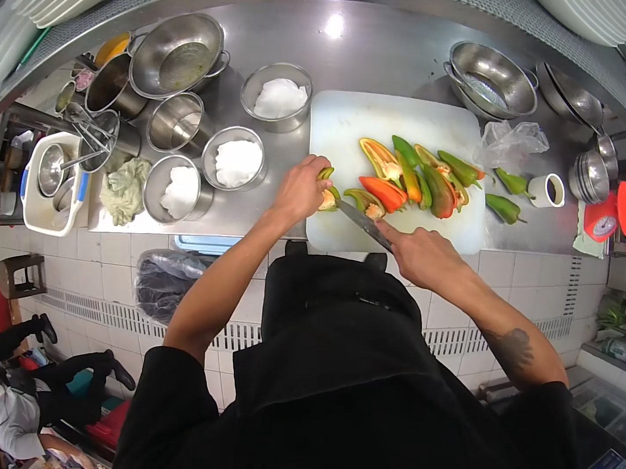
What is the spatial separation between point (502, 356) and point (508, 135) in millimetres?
370

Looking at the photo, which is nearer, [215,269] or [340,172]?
[215,269]

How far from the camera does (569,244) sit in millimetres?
534

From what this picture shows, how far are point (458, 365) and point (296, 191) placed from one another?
1.610m

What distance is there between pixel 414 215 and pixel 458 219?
98 millimetres

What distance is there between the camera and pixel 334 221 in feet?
1.703

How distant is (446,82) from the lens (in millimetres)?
543

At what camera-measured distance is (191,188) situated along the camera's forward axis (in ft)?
1.751

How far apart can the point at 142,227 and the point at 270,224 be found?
385 mm

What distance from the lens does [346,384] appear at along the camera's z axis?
174mm

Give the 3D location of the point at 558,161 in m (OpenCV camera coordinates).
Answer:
(0.730, -0.238, 0.537)

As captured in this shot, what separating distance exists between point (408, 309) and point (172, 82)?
0.710 m

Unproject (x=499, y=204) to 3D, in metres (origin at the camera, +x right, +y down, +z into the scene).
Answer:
(0.417, -0.075, 0.502)

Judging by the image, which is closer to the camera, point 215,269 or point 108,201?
point 215,269

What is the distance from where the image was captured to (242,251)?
36.5cm

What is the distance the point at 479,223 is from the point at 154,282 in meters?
1.121

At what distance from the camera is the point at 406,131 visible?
1.697 ft

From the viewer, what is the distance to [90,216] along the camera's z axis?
0.567 metres

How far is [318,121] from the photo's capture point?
1.710ft

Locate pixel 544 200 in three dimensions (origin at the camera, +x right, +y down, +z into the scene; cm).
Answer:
(56.8, -9.6, 48.1)
